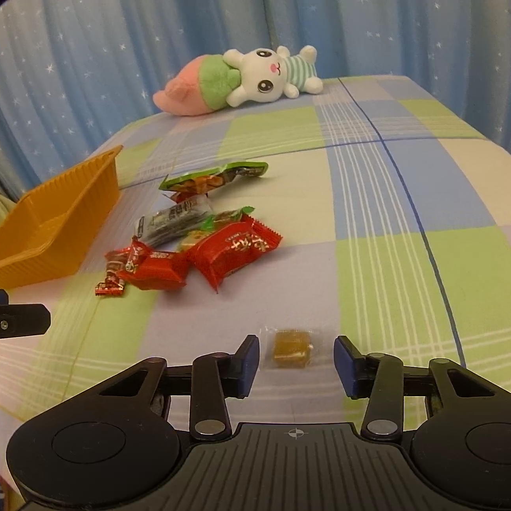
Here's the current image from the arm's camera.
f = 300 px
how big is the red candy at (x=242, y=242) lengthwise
I'd say 6.2 centimeters.
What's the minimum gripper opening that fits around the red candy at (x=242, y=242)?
Around 3.4 centimeters, I'd say.
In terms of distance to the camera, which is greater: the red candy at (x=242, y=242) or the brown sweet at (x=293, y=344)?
The red candy lies farther out.
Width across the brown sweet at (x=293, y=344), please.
2.2 centimeters wide.
